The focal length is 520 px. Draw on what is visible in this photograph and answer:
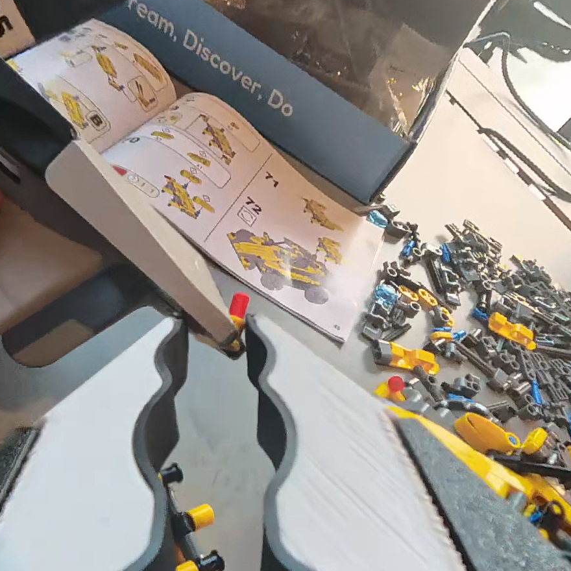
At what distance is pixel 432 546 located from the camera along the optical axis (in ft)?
0.232

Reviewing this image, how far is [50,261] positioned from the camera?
138mm

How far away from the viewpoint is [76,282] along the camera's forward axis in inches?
5.44

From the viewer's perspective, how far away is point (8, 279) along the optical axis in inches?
5.34

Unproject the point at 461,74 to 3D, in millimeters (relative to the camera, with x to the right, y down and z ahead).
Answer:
(208, -244, 732)

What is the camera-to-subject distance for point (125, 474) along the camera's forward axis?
0.077 m

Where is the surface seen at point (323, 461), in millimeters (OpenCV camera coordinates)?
(6, 30, 85)

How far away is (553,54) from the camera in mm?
2377

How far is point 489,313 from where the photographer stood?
39.0 centimetres

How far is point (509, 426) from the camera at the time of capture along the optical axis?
1.075 feet

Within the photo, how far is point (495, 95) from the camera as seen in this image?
0.741m

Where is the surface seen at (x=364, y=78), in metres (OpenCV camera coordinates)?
(0.051, -0.135, 0.403)
